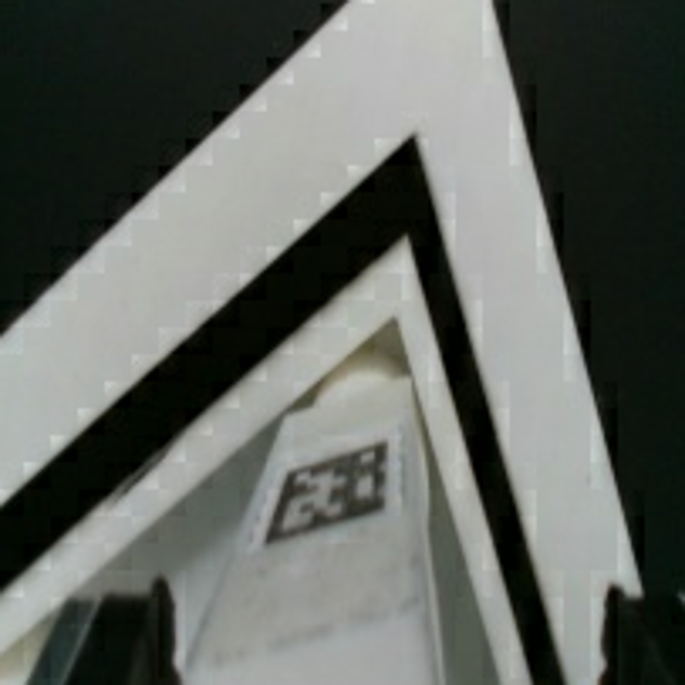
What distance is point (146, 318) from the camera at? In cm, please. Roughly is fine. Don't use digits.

thirteen centimetres

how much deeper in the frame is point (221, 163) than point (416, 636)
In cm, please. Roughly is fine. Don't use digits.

six centimetres

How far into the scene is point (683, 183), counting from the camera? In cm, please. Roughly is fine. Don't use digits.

fourteen centimetres

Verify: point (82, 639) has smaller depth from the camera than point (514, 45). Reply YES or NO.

YES

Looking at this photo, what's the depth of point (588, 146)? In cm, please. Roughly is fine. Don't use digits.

fourteen centimetres

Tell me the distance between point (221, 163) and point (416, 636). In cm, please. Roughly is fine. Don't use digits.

eight centimetres

